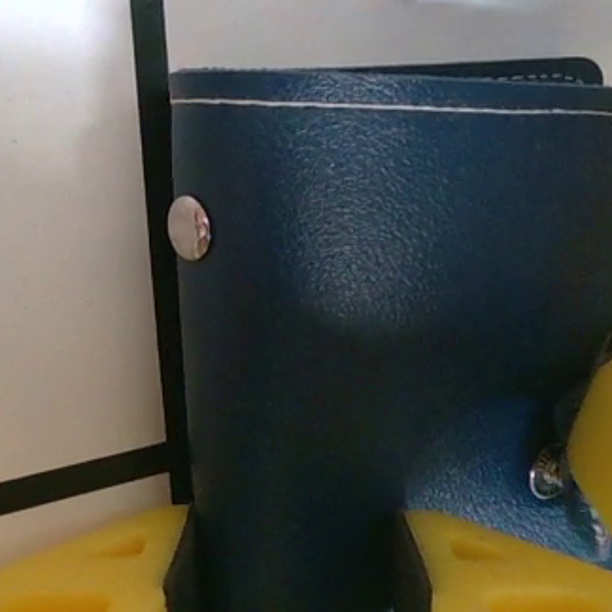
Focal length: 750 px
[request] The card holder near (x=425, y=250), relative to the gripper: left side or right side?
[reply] Right.
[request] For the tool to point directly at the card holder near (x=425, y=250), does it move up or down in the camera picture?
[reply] Up.
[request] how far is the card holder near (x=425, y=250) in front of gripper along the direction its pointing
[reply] Approx. 0.2 inches.
